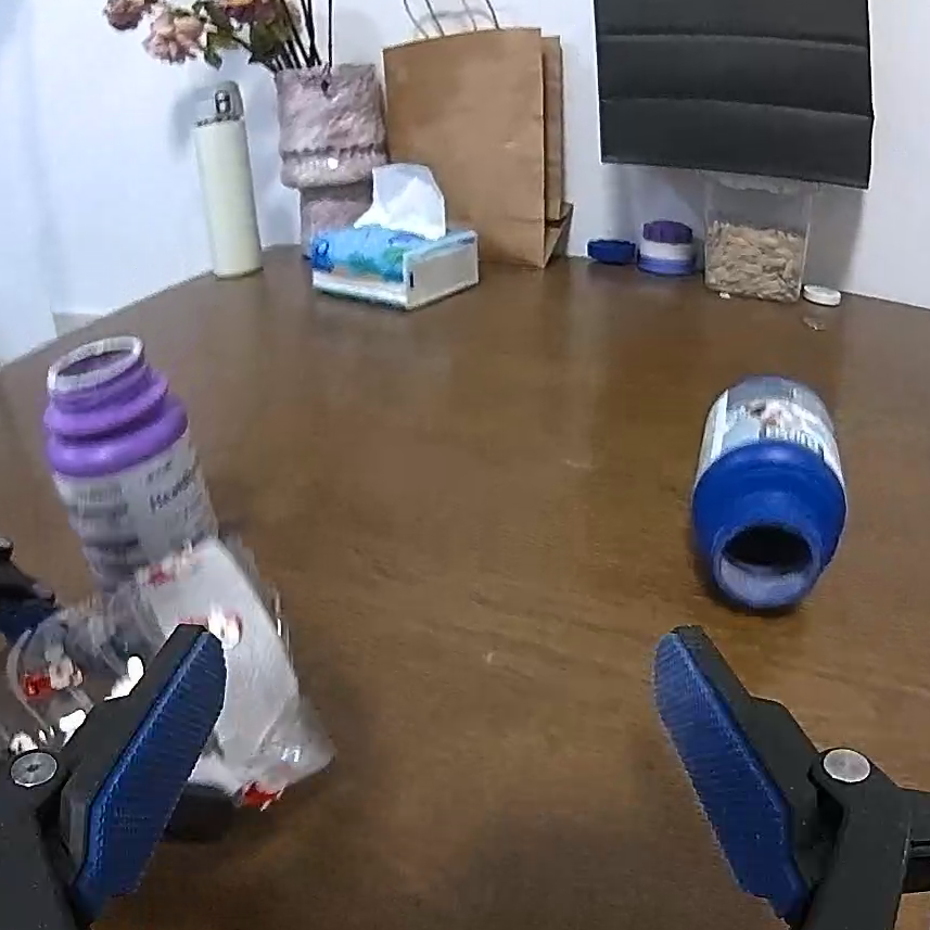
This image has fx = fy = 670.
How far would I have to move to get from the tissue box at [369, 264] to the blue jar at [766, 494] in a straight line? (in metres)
~0.446 m
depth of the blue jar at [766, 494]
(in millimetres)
That's 212 mm.
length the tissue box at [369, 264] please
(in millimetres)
160 mm.
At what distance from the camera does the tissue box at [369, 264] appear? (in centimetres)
I'd estimate 57.9 cm.
